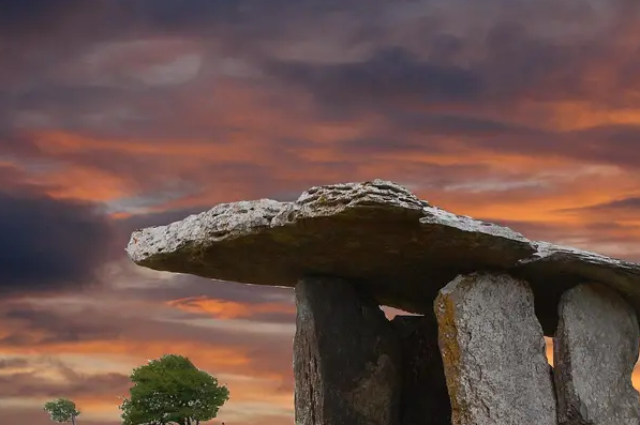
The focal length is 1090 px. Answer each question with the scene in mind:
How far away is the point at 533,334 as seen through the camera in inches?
1120

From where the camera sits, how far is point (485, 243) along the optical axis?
89.3ft

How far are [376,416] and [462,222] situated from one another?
7.06 meters

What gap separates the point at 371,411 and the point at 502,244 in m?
6.50

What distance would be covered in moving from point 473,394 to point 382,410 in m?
4.04

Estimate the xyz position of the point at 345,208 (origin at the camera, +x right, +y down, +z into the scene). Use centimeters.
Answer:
(60, -10, 2513)

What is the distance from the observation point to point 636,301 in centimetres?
3130

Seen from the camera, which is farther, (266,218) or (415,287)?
(415,287)

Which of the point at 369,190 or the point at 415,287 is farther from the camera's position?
the point at 415,287

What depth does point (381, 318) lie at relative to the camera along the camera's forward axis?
104 ft

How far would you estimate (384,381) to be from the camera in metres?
30.9

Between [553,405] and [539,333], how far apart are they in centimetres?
191

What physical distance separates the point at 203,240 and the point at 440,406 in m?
9.80

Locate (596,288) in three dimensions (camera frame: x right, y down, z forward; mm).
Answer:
(7646, 2105, 29861)

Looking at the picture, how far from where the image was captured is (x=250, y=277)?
1220 inches

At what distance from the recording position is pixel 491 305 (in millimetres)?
28057

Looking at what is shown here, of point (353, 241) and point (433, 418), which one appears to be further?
point (433, 418)

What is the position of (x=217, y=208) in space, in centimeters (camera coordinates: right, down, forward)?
(-265, -11, 2836)

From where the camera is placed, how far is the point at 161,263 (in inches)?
1168

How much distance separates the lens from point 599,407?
28460 millimetres

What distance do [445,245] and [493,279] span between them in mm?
1955
